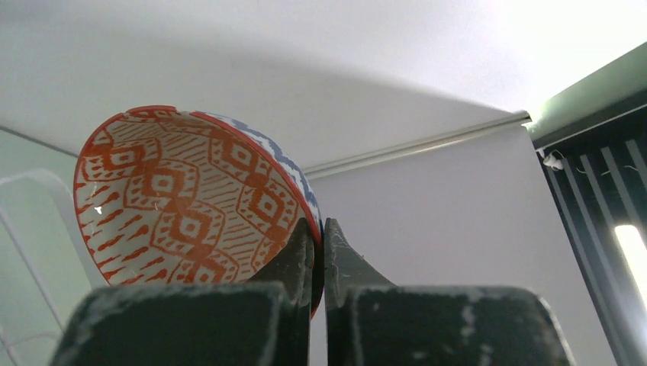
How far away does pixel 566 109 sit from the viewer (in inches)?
68.35

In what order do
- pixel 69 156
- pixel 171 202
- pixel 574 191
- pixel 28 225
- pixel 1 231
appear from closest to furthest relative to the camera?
1. pixel 171 202
2. pixel 1 231
3. pixel 28 225
4. pixel 69 156
5. pixel 574 191

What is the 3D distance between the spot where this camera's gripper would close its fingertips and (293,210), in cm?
1.6

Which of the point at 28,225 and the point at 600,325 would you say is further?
the point at 600,325

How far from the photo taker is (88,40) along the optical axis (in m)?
0.234

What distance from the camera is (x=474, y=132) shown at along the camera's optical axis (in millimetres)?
890

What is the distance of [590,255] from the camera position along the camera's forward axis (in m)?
2.115

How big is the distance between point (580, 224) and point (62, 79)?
270.2cm

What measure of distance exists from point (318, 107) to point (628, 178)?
2204 mm

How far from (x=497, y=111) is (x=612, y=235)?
72.76 inches

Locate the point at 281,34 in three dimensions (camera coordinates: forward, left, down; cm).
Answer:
(28.6, 3.8, -13.1)

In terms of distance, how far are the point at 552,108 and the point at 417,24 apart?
1.874m

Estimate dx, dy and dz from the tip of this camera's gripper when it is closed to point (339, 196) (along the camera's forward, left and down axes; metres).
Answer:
(0.705, -0.040, 0.014)

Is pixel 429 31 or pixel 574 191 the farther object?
pixel 574 191

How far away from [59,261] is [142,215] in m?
0.247

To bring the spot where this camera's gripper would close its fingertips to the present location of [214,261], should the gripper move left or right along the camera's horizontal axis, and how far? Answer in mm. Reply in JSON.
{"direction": "left", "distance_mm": 55}

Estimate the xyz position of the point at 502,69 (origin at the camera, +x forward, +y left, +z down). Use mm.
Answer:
(509, -277, -179)

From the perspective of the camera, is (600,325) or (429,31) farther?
(600,325)

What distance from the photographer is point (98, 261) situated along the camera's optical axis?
15.8cm

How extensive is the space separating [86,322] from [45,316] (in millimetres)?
365

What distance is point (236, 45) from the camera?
0.932 ft

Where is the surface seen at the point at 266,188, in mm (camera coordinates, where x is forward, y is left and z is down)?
(158, 28, 2)

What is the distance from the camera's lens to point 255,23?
26.3 centimetres

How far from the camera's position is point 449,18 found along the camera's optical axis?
1.075 feet

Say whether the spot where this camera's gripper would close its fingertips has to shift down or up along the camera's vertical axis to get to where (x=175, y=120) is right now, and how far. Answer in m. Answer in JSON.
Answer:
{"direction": "up", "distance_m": 0.045}

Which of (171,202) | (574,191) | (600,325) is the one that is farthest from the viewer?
(574,191)

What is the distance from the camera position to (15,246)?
0.281m
